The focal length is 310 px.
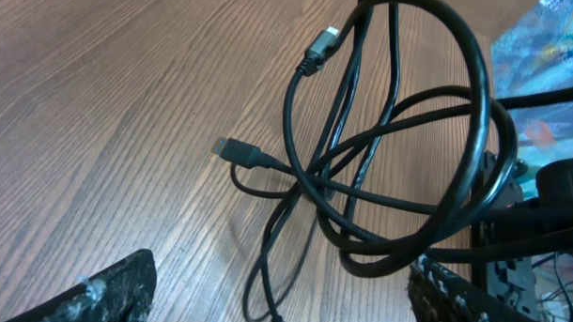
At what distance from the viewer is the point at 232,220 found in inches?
13.44

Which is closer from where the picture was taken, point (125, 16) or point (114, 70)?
point (114, 70)

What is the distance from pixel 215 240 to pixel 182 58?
266 millimetres

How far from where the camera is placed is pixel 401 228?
396 mm

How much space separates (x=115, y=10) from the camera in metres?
0.443

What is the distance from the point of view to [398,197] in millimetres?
420

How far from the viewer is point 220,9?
508 mm

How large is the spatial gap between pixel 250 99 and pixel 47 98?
241 millimetres

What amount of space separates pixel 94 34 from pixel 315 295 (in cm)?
44.0

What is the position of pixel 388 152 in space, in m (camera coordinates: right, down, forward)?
(0.152, -0.013, 0.454)

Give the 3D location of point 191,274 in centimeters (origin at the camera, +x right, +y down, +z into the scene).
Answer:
(-9.5, 11.3, 30.4)

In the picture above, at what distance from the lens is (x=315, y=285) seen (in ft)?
1.088

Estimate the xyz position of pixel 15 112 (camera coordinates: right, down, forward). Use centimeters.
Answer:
(-29.8, -5.4, 33.3)

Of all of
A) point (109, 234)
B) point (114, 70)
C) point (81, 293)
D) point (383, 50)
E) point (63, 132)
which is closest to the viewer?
point (81, 293)

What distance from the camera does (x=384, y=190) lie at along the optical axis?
0.419 meters

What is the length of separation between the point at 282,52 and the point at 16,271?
0.428 m

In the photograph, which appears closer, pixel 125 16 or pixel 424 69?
pixel 125 16

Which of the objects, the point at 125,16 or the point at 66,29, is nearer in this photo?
the point at 66,29

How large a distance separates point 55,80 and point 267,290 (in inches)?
13.78

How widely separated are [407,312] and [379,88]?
0.344 m

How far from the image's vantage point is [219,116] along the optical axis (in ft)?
1.323

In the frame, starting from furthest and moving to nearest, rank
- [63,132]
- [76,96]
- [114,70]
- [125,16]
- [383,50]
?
[383,50] > [125,16] > [114,70] > [76,96] > [63,132]

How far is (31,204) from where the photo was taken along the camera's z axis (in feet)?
0.967
